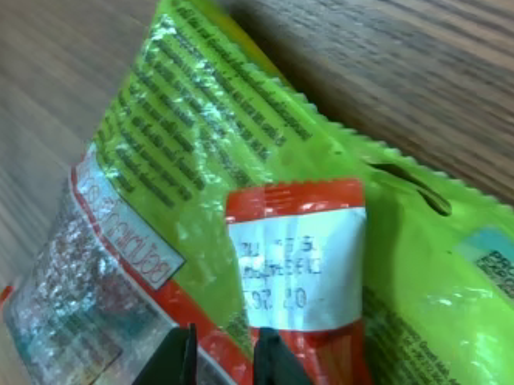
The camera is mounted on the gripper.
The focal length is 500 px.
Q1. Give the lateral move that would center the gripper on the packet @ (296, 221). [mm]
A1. right 16mm

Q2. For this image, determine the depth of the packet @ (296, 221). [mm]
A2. 112mm

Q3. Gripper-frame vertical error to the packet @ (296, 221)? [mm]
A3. up 13mm

